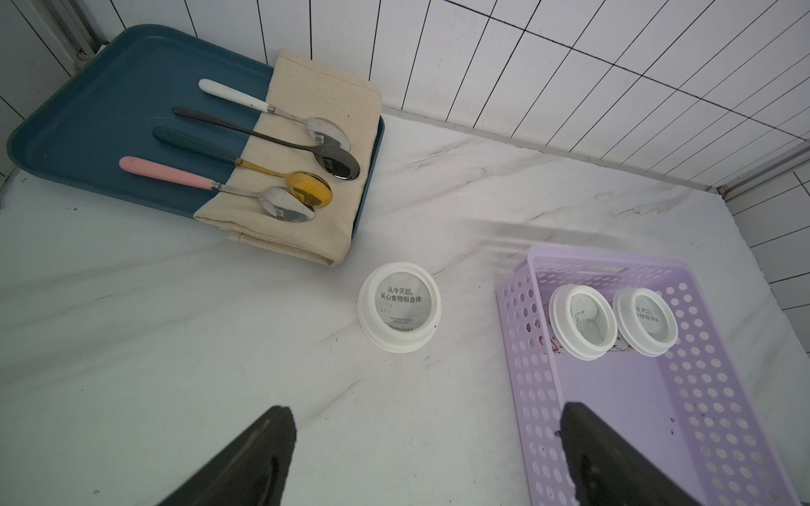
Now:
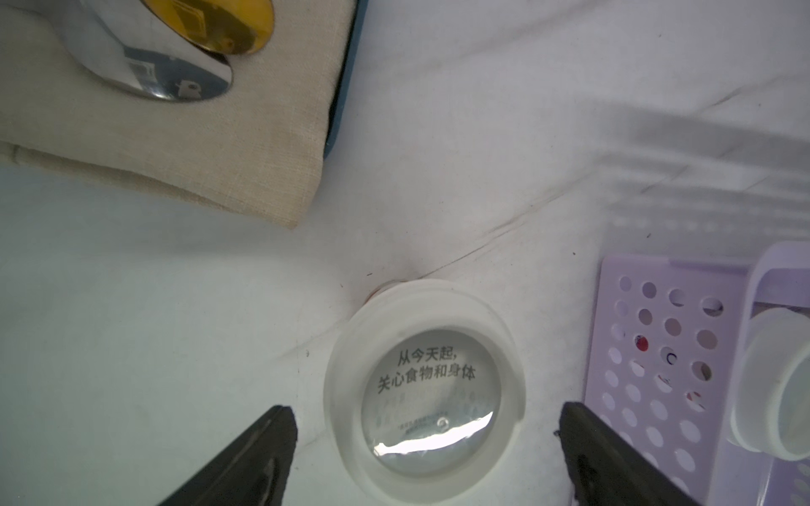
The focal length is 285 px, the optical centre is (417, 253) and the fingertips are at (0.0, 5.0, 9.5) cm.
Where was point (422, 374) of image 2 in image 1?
[398, 298]
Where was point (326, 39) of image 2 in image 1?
[352, 200]
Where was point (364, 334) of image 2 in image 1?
[372, 276]
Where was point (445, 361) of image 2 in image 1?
[408, 295]
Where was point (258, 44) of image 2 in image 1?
[325, 203]
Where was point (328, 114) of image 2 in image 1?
[352, 224]
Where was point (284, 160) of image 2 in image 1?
[336, 238]
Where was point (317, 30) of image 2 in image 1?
[347, 198]
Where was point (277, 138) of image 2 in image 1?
[333, 230]
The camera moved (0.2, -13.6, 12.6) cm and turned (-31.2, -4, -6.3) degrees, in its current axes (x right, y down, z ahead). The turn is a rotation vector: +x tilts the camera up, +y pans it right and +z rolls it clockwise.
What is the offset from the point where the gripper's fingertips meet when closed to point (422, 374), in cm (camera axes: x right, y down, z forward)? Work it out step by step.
In image 1: (398, 298)
Lens distortion: small
Corrected for the turn = (398, 298) rotated by (31.2, 4, 6.3) degrees = (422, 135)
Parallax in y = 135 - 374 = -239 px
Pixels from centre = 135 - 253 = -118 px
Depth = (focal length * move down - pixels from centre * move ahead) / parallax = (285 * (-13.6) - (-118) * 12.6) / (-239) = (-3876 - (-1486.8)) / (-239) = -2389.2 / (-239) = 10.0 cm
Right of the camera: about 0.2 cm
Down from the camera: about 4.0 cm
Offset = (right, down, depth) - fingertips = (0.2, 4.0, 10.0) - (0.0, 5.0, 9.5) = (0.2, -1.0, 0.5) cm
Would closing now pinch that exact spot? maybe
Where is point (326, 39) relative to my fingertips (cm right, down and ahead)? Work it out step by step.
In image 1: (352, 200)
Lens distortion: small
Corrected for the turn = (352, 200) rotated by (31.2, 4, 6.3) degrees = (374, -7)
Parallax in x = 374 - 326 = 48 px
Pixels from centre = 374 - 417 = -43 px
Depth = (focal length * move right - pixels from centre * move ahead) / parallax = (285 * 0.2 - (-43) * 12.6) / 48 = (57 - (-541.8)) / 48 = 598.8 / 48 = 12.5 cm
Right of the camera: about -4.0 cm
Down from the camera: about -8.9 cm
Offset = (right, down, depth) - fingertips = (-4.0, -8.9, 12.5) - (0.0, 5.0, 9.5) = (-4.0, -13.9, 3.0) cm
Would closing now pinch that exact spot? no
